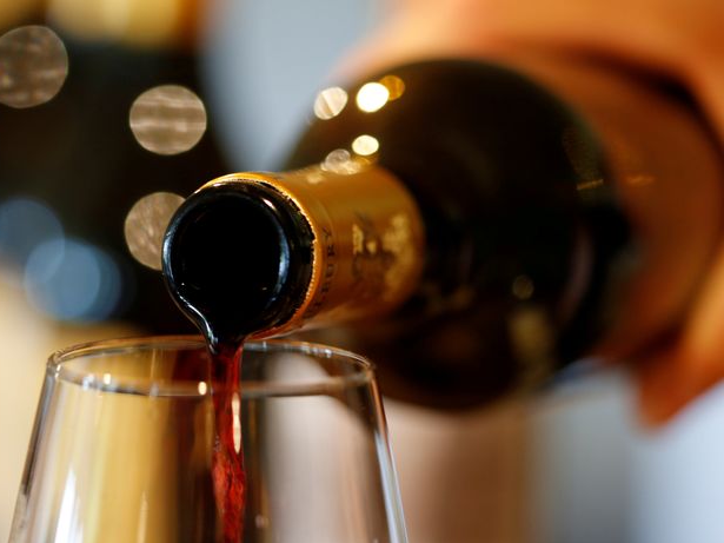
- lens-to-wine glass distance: 339 mm.
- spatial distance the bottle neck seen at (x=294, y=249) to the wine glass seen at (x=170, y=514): 57 mm.
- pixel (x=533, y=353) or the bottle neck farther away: Pixel (x=533, y=353).
